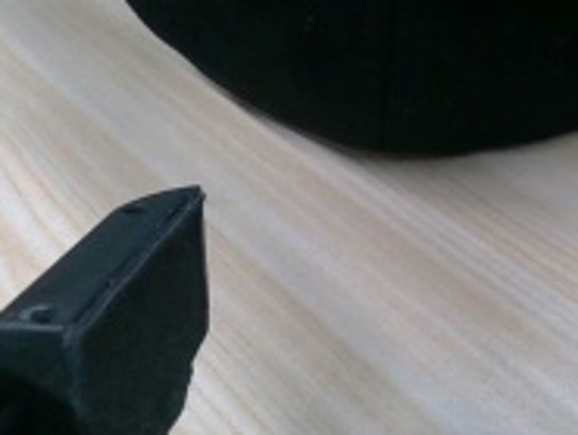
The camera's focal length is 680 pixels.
What's the camera depth reading for pixel (573, 270) in cm? 14.0 cm
I want the one farther from the camera, pixel (185, 42) or pixel (476, 70). Pixel (185, 42)
How far off is pixel (557, 405) from whoever took this picture in cm? 12.5 cm
How much more remote from the camera is pixel (426, 214) than pixel (110, 301) in cm? 8.6 cm
Please tell me the depth of pixel (214, 355) as seen from the camera. I need it in cm. 14.8 cm
